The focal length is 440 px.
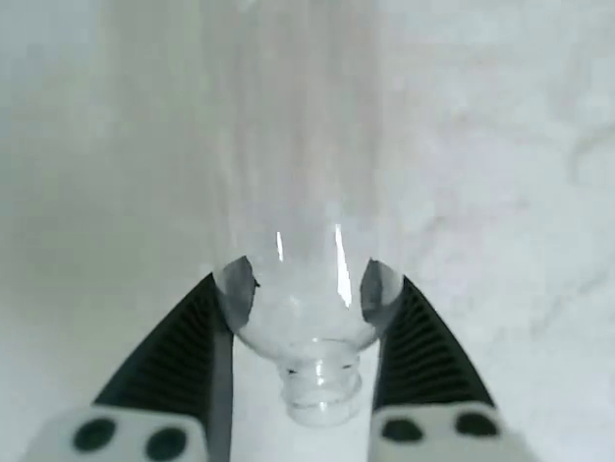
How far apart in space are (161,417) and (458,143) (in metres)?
0.105

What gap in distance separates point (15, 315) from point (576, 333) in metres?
0.193

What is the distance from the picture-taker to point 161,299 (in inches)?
5.90

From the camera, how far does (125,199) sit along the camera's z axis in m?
0.137

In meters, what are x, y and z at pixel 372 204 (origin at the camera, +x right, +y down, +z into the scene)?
(0.020, -0.008, 0.136)

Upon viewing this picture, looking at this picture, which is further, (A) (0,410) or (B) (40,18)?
(A) (0,410)

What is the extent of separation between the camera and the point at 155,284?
148mm

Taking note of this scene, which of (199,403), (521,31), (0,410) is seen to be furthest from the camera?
(0,410)

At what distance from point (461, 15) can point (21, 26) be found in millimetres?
118

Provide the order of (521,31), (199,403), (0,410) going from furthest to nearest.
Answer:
1. (0,410)
2. (521,31)
3. (199,403)

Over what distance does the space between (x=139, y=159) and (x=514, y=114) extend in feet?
0.360

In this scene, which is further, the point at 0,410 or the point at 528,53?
the point at 0,410

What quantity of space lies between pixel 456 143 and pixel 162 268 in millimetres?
100

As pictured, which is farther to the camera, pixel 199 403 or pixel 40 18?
pixel 40 18

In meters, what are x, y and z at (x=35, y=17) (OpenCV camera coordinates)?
(-0.073, -0.057, 0.120)

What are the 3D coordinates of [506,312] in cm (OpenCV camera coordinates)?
(6.7, 2.7, 14.9)

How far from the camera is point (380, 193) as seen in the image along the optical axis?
0.136 m

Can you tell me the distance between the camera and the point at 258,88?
0.128 metres

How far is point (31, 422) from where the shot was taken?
0.567ft

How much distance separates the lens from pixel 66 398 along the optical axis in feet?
0.549

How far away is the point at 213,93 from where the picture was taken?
128mm

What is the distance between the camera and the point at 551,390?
0.523 ft

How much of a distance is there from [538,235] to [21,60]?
0.160m
